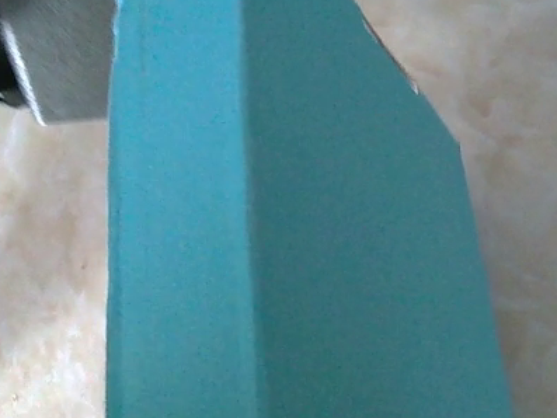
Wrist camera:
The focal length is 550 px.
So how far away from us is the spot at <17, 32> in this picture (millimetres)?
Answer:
132 millimetres
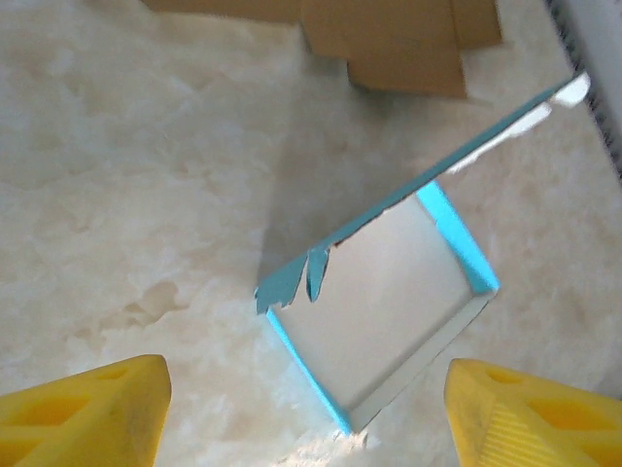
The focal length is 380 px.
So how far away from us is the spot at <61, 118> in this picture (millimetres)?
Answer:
292 millimetres
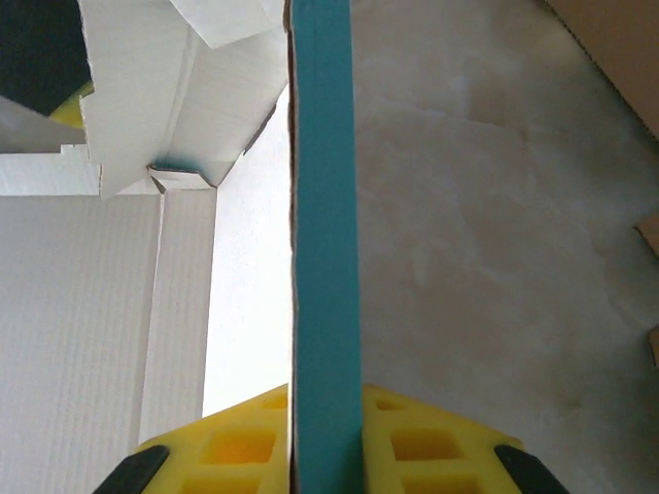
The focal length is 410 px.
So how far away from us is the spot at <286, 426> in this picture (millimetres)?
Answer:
69 millimetres
